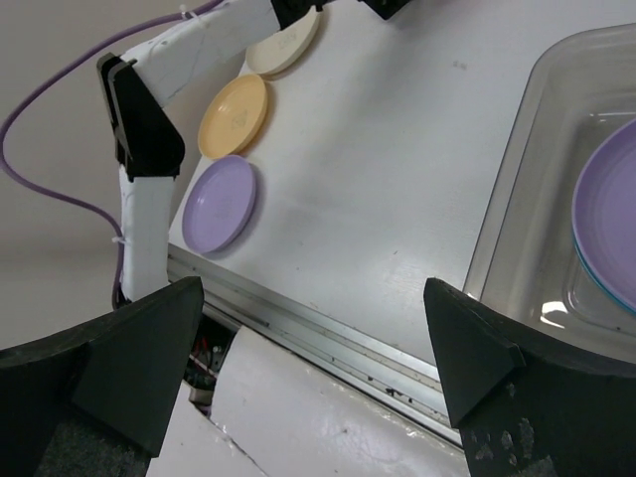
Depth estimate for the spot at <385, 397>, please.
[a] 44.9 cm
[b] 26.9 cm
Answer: [a]
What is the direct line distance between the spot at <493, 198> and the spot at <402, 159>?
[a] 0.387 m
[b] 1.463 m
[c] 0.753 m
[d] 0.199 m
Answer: [d]
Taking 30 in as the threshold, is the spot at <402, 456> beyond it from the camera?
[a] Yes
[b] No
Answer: [b]
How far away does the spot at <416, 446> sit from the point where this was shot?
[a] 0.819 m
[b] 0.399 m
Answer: [b]
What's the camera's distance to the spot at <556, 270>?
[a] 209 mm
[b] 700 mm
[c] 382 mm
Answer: [c]
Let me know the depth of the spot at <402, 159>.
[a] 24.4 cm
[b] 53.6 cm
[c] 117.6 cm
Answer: [b]
